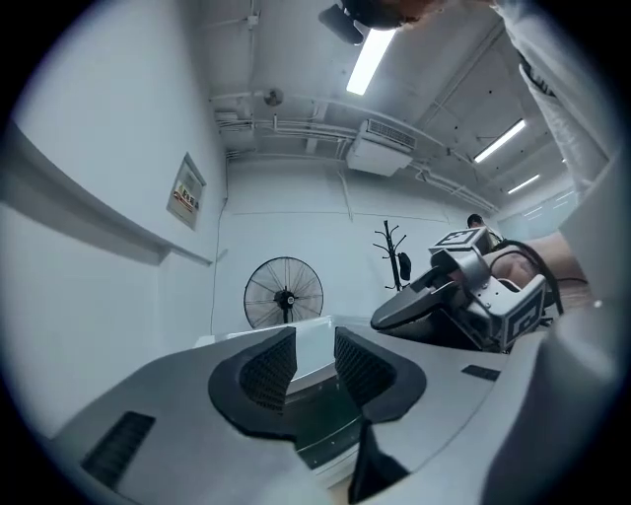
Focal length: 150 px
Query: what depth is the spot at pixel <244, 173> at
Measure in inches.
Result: 76.0 in
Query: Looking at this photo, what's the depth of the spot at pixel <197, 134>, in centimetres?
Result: 96.3 cm
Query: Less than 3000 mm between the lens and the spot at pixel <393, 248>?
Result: yes
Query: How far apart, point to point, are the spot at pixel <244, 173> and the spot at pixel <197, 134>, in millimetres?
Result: 971 mm
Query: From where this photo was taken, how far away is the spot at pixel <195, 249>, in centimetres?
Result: 115.0 cm
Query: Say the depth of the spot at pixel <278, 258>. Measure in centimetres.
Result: 135.8 cm
